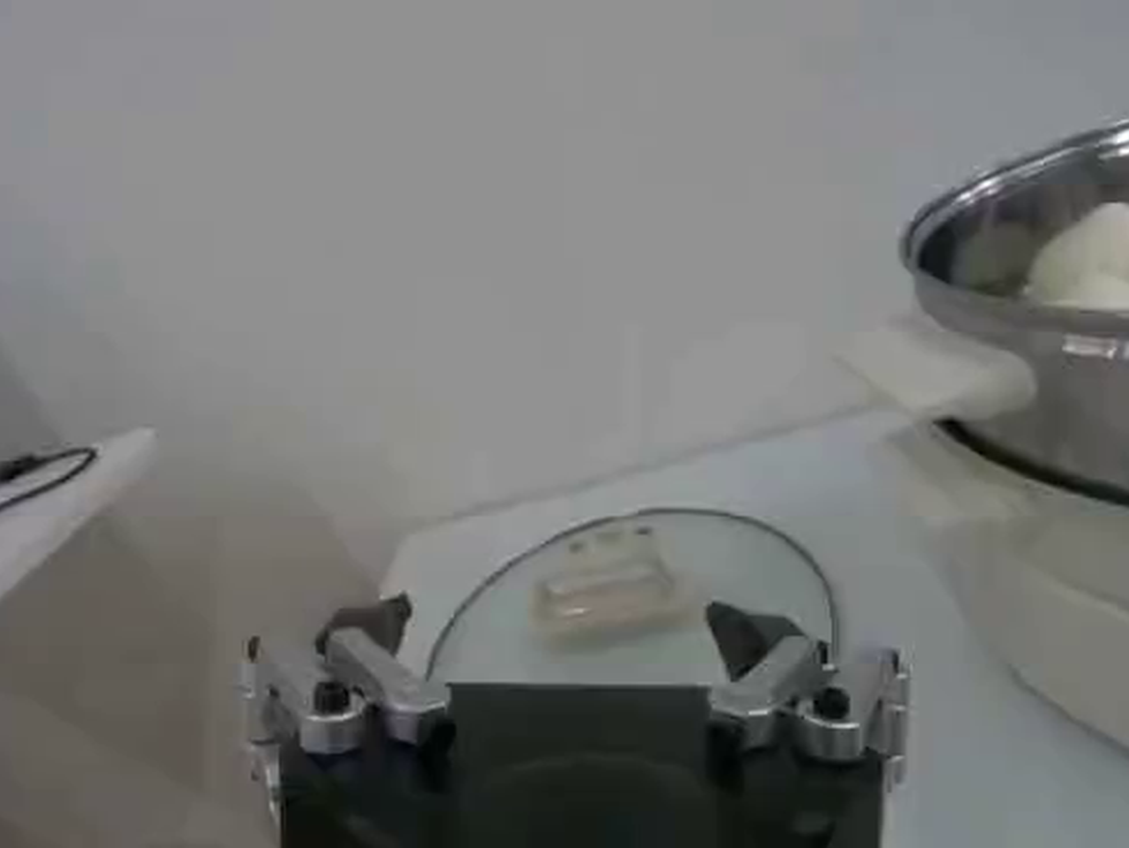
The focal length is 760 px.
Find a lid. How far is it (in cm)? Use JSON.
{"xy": [586, 614], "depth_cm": 51.4}
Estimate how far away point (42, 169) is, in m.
0.674
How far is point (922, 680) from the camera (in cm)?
41.7
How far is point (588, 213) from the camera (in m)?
0.636
